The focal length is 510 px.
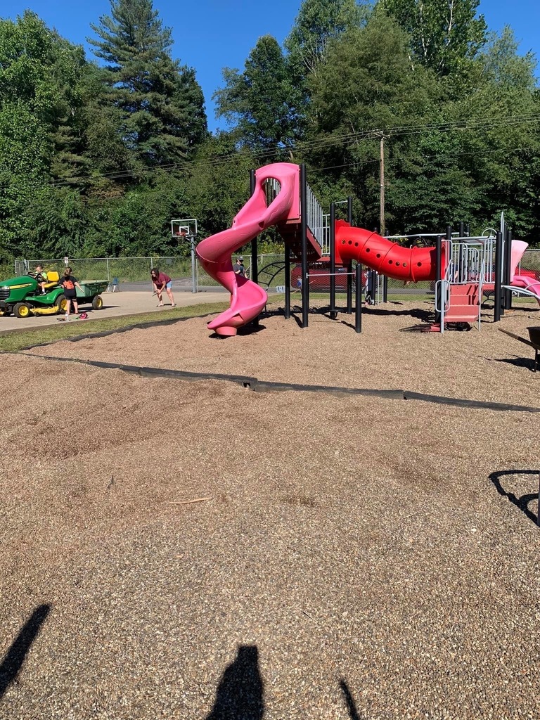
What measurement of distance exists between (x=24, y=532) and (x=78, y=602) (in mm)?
883

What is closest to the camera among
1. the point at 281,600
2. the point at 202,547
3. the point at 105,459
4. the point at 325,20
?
the point at 281,600

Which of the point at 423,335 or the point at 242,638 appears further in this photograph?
the point at 423,335

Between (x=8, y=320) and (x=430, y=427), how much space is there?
1316cm

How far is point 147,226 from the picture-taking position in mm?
44344

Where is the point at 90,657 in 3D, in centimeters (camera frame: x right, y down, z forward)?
(-74, 122, 210)

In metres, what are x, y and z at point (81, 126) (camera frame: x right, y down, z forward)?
(-18.78, -23.19, 51.00)

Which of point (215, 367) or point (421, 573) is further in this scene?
point (215, 367)

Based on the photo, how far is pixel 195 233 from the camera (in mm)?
24672

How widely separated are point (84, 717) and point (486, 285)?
40.4ft

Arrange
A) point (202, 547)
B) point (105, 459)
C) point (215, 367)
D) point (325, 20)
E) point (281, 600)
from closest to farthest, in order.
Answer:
1. point (281, 600)
2. point (202, 547)
3. point (105, 459)
4. point (215, 367)
5. point (325, 20)

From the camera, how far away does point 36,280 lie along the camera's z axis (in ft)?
52.1

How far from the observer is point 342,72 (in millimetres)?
40125

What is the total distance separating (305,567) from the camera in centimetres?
268

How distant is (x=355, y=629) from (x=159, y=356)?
21.9 feet

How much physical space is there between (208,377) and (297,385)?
3.95ft

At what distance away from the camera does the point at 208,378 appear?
6453mm

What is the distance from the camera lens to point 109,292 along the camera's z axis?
2961 cm

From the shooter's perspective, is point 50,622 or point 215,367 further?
point 215,367

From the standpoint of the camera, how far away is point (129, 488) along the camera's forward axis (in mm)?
3664

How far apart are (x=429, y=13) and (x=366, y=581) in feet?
190

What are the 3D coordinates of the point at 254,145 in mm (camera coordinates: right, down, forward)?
(-1617, -21888, 52406)

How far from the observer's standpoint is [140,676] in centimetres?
200
